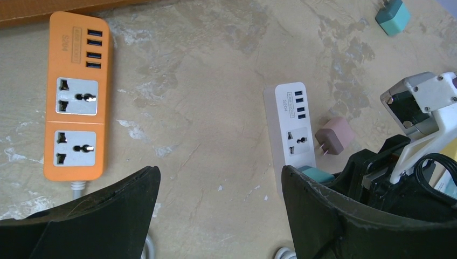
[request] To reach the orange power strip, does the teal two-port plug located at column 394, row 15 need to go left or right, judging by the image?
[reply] left
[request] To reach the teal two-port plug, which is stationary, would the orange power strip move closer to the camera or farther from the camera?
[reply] farther
